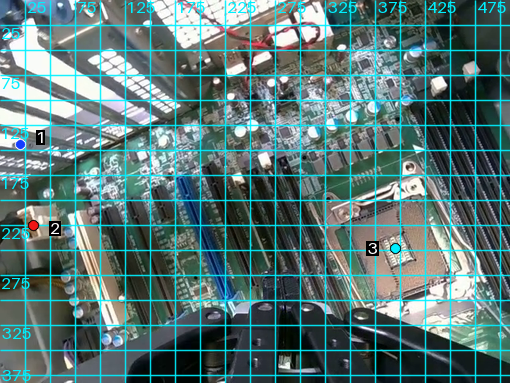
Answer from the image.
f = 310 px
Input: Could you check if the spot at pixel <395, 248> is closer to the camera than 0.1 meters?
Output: no
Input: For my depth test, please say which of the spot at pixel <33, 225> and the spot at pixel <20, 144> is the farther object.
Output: spot at pixel <33, 225>
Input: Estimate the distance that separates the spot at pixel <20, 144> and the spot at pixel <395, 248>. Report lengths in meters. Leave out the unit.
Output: 0.240
